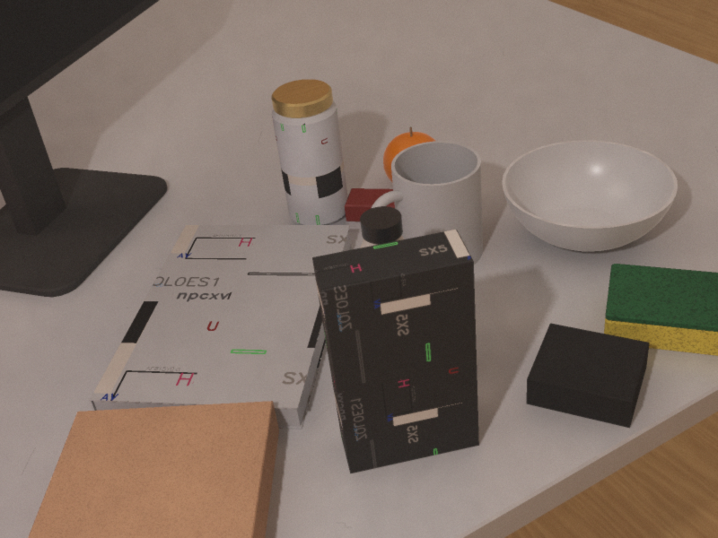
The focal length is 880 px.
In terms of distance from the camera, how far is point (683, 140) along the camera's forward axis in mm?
975

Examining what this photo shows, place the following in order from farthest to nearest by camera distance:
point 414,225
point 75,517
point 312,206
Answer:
point 312,206
point 414,225
point 75,517

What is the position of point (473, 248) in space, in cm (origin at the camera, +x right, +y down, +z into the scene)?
(10.6, -1.9, 81.7)

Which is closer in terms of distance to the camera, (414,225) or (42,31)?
(414,225)

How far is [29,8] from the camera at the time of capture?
867 millimetres

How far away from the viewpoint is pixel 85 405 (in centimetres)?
72.6

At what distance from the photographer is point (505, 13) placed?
4.379ft

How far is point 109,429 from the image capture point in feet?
2.144

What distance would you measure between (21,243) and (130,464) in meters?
0.391

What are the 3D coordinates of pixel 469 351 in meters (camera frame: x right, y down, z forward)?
(0.075, 0.056, 0.592)

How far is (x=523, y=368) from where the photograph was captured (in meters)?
0.709

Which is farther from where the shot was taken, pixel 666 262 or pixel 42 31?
pixel 42 31

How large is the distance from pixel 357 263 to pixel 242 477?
172 mm

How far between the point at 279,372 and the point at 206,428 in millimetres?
81

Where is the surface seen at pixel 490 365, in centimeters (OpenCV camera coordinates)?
(10.7, 7.8, 71.6)

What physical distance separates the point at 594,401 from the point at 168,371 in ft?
1.097

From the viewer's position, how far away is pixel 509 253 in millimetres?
837

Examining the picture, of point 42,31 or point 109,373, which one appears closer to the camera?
point 109,373

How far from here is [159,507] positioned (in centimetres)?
58.9

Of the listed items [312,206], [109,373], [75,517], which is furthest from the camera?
[312,206]

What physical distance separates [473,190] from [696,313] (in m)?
0.213

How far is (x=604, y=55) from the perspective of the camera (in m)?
1.177

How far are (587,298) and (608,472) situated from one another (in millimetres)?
178
